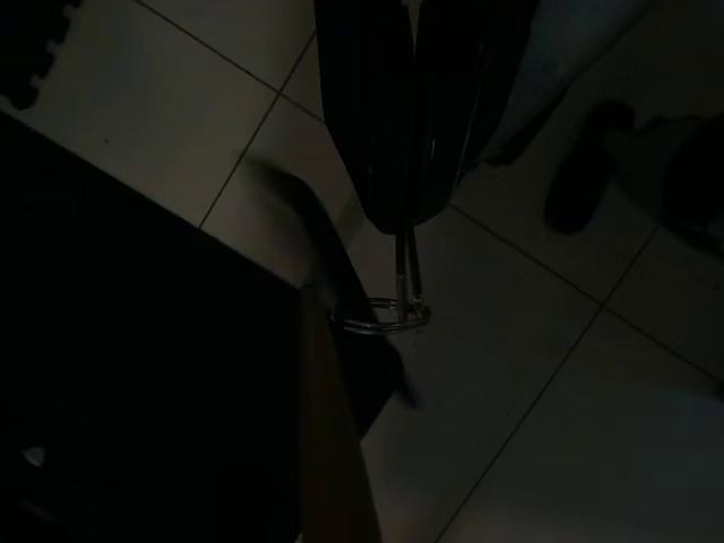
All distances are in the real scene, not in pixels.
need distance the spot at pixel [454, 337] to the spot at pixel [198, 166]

433 mm

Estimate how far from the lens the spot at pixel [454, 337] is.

635 mm

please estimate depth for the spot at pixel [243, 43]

640 mm

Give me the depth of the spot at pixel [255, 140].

644 mm

